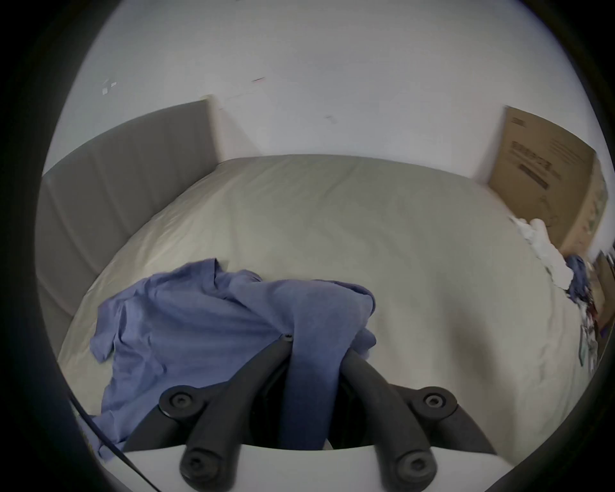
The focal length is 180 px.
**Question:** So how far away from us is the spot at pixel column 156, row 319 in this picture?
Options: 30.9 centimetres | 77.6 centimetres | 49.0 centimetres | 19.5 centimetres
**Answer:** 19.5 centimetres

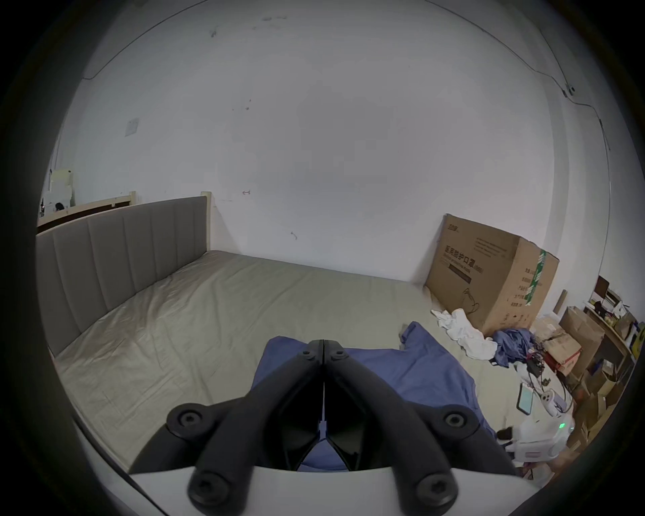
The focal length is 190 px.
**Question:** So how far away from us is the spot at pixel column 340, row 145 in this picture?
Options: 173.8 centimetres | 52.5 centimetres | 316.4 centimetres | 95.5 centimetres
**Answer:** 95.5 centimetres

